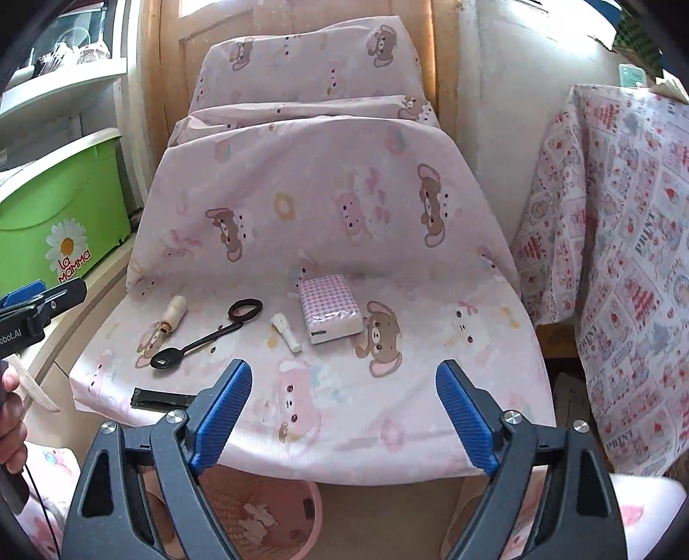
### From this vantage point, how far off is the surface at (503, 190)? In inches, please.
14.5 inches or so.

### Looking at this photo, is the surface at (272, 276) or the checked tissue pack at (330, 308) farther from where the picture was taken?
The surface at (272, 276), it's more distant.

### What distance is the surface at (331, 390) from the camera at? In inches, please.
Estimated at 8.4 inches.

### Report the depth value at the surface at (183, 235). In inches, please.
11.8 inches or so.

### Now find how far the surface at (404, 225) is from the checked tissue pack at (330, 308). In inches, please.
I get 5.2 inches.

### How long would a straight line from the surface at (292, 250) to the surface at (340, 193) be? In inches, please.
Just about 3.9 inches.

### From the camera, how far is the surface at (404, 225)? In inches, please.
11.7 inches.

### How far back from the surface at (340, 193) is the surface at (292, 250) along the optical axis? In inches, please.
By about 2.0 inches.

